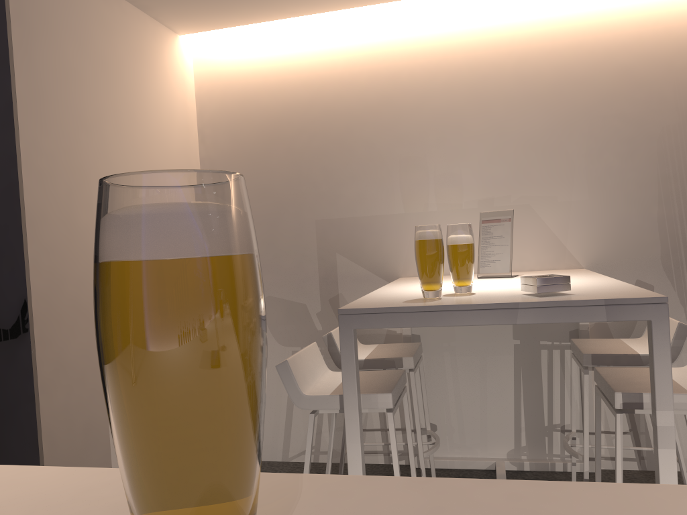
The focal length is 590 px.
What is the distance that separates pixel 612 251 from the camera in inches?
124

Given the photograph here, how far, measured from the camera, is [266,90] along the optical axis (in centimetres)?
358

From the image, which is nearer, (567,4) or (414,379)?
(414,379)

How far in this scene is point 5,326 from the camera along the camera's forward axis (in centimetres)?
215

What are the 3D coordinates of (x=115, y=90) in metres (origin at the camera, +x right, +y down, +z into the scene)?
(-1.10, -0.81, 2.87)

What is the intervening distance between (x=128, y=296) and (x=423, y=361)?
2.98 meters

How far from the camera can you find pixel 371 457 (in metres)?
3.51

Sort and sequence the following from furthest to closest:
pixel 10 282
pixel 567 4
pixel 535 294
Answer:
pixel 567 4 → pixel 10 282 → pixel 535 294

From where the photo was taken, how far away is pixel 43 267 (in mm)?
2343

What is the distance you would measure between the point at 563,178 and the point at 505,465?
1602 mm

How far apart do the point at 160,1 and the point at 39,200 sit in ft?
4.31

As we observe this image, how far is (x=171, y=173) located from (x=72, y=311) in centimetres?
240

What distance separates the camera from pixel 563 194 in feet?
10.5

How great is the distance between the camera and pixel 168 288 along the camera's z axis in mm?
331

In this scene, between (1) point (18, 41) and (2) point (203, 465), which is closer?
(2) point (203, 465)

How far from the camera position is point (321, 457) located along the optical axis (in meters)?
3.58

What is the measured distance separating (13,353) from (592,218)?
2.80 m

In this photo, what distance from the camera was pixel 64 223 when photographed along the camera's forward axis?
2.47 meters

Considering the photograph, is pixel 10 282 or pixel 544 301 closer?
pixel 544 301

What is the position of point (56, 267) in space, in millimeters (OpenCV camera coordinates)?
(-1163, 42, 2407)

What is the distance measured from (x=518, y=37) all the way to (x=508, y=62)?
143mm

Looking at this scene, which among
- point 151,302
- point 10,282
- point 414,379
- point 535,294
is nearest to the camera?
point 151,302

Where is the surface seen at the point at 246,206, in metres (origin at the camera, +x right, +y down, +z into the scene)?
(-0.06, -0.03, 0.37)
